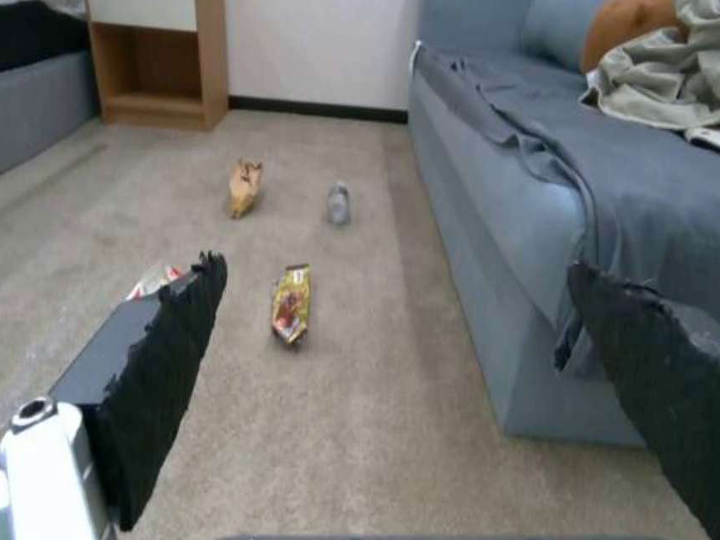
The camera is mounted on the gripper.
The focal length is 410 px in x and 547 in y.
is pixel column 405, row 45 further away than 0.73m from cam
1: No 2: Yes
2
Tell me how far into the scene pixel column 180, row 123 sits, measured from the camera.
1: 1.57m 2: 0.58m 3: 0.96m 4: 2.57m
1
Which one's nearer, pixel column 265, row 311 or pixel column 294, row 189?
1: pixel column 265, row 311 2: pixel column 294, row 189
1
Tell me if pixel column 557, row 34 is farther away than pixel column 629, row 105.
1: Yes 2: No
1
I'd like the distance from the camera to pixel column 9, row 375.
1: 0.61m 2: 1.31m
1
